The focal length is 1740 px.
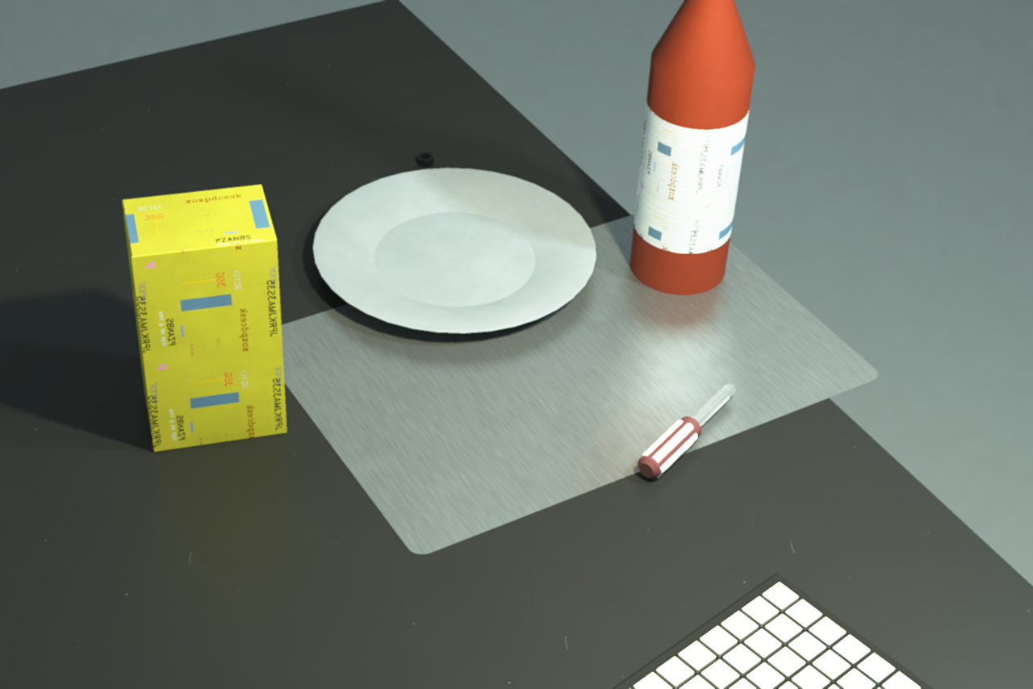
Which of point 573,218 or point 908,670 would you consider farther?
point 573,218

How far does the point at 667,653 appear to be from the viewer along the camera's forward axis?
105.0 cm

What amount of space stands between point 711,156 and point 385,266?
0.271 m

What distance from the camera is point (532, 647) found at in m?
1.067

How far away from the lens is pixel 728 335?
1.317m

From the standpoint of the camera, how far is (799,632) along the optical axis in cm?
106.6

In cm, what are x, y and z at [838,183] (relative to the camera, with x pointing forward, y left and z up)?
(264.7, -48.9, 24.5)

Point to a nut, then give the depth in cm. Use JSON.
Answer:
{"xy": [424, 159], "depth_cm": 147.7}

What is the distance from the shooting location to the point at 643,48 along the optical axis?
2.947 metres

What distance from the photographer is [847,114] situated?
2.808 m

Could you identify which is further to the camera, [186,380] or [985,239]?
[985,239]

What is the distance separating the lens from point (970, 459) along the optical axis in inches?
85.39

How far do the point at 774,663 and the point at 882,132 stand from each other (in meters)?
1.854

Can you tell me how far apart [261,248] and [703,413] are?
0.335 m

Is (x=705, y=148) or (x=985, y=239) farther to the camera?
(x=985, y=239)

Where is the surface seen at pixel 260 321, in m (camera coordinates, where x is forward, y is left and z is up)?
(1.143, 0.168, 0.015)

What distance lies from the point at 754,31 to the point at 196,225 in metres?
2.047

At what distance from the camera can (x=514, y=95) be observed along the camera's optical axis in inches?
110.57

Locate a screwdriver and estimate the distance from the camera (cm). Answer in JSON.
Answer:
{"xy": [680, 436], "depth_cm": 119.7}
